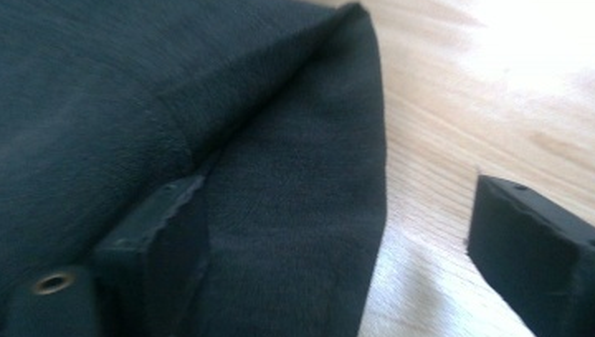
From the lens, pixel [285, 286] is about 0.10 meters away.
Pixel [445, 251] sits 0.13 meters from the camera.
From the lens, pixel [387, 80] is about 0.16 meters away.
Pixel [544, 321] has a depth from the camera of 0.07 meters.
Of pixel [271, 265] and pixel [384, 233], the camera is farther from pixel [384, 233].
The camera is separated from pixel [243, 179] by 0.12 meters.
